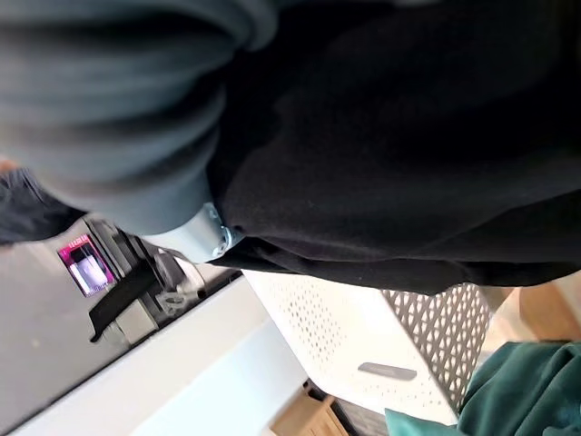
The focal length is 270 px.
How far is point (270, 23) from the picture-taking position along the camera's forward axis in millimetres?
59

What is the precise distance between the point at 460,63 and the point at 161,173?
0.268 feet

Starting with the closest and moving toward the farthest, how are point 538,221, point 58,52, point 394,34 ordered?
1. point 58,52
2. point 394,34
3. point 538,221

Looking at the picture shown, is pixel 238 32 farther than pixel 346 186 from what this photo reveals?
No

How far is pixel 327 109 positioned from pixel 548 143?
0.058 metres

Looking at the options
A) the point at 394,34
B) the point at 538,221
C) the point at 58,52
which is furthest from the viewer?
the point at 538,221

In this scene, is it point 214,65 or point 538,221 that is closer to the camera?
point 214,65

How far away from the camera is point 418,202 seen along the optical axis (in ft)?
0.269

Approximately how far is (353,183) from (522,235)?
0.070 m

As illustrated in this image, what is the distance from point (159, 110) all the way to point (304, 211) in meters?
0.048

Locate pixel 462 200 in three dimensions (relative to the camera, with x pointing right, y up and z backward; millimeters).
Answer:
(52, 8, -79)

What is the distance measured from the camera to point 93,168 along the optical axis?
0.236ft

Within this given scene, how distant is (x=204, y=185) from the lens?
3.72 inches

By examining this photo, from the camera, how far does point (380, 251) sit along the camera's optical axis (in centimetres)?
9.1

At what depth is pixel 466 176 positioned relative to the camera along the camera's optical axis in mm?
73

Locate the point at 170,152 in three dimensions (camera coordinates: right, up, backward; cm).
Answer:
(-3.0, 2.1, -7.4)

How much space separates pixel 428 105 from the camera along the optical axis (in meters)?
0.071

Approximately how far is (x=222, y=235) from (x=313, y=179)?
4.8 cm

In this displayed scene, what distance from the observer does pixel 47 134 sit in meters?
0.062

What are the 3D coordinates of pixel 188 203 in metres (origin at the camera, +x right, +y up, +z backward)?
(-0.033, 0.009, -0.094)

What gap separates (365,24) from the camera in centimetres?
6.7

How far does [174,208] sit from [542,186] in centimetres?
10.8
